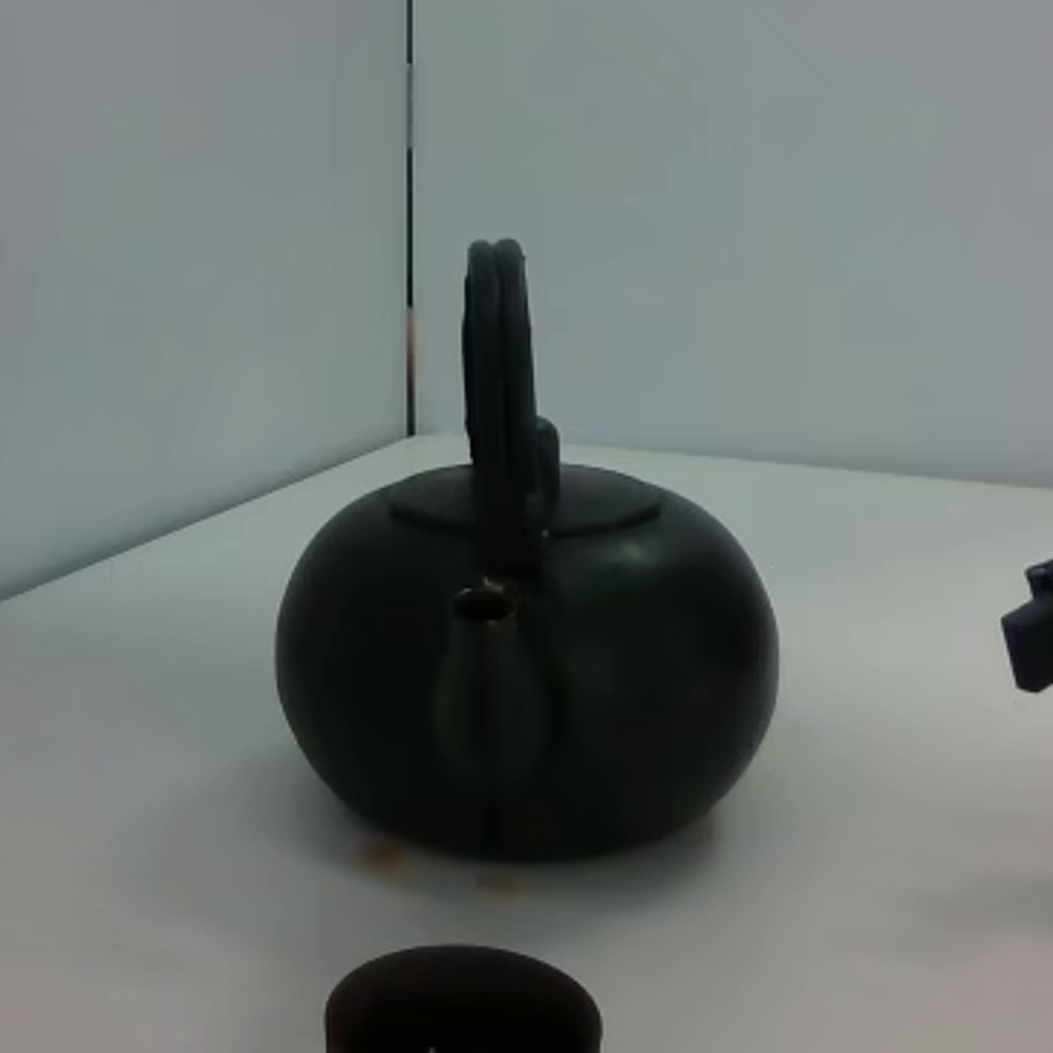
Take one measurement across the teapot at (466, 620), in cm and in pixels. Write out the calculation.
Actual span ≈ 11.8 cm
Edges: (298, 744), (651, 484)
Apparent span = √((651 − 298)² + (744 − 484)²) = 438 px
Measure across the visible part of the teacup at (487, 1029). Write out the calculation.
Actual span ≈ 5.0 cm
Edges: (327, 1029), (601, 1029)
Apparent span = 601 − 327 = 274 px
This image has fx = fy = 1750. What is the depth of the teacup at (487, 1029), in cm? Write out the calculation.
Depth = focal length × actual span ÷ apparent span = 1750 × 5.0 ÷ 274 = 31.9 cm
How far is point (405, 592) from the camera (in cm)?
44.2
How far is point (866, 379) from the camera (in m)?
0.857
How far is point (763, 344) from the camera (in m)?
0.878
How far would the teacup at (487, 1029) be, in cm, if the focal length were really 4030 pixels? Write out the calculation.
Depth = focal length × actual span ÷ apparent span = 4030 × 5.0 ÷ 274 = 73.5 cm
